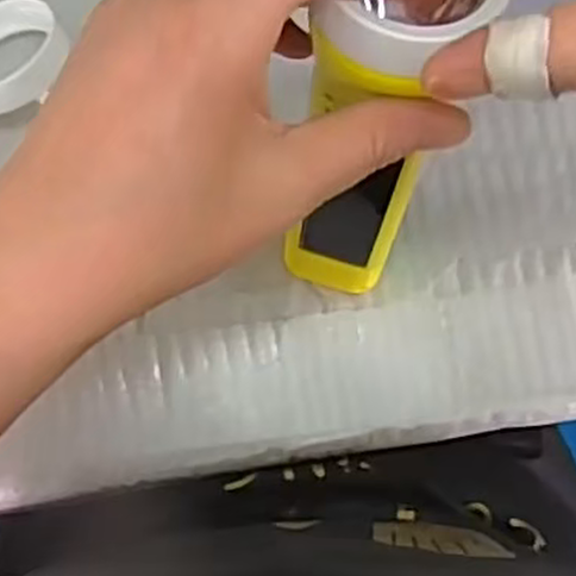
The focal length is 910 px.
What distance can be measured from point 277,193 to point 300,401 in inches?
6.19

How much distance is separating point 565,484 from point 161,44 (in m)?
0.417

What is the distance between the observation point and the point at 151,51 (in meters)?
0.214

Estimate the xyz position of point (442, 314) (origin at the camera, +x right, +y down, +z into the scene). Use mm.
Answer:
(66, 11, 390)

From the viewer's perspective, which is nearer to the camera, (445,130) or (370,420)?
(445,130)

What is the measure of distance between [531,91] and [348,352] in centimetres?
18.2

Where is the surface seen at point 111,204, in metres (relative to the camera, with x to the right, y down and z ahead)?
(-0.043, -0.021, 0.222)

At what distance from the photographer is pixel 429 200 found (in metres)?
0.398

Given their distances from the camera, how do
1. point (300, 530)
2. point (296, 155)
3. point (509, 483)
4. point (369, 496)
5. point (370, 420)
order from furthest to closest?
1. point (509, 483)
2. point (369, 496)
3. point (370, 420)
4. point (300, 530)
5. point (296, 155)

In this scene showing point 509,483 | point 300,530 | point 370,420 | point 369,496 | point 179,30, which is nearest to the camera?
point 179,30

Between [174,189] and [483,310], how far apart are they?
205mm

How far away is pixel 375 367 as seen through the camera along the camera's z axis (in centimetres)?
38.6

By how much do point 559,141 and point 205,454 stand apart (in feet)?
0.678

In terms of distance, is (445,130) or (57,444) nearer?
(445,130)

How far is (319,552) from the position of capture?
291 mm

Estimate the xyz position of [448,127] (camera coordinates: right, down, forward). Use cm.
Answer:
(4.5, -4.5, 25.6)

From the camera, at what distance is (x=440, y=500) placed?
1.436 ft

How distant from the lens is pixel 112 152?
221 mm

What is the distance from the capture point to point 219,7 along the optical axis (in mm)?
209

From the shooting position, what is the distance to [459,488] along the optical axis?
0.528 m

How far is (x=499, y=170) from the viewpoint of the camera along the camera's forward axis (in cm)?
40.1

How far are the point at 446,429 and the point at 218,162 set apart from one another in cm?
20.4
